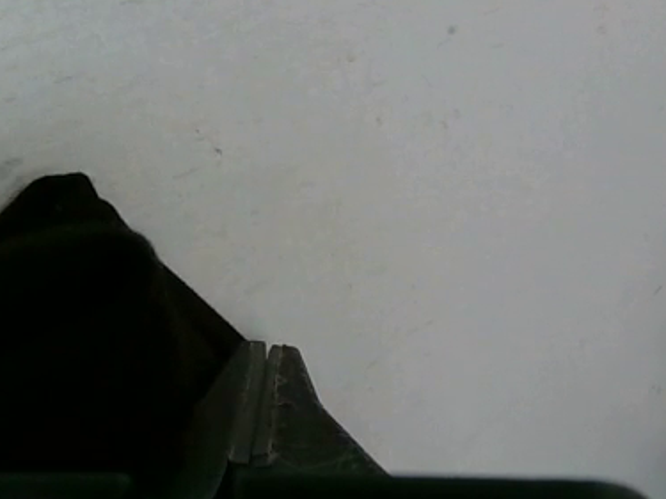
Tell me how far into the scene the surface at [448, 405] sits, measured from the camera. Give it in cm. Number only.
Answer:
21.4
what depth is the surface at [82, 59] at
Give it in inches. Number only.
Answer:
4.6
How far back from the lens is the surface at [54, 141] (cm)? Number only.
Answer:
11.7
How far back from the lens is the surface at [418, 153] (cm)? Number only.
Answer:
18.2
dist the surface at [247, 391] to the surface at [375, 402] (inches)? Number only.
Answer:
3.4
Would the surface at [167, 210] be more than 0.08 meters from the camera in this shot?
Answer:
yes
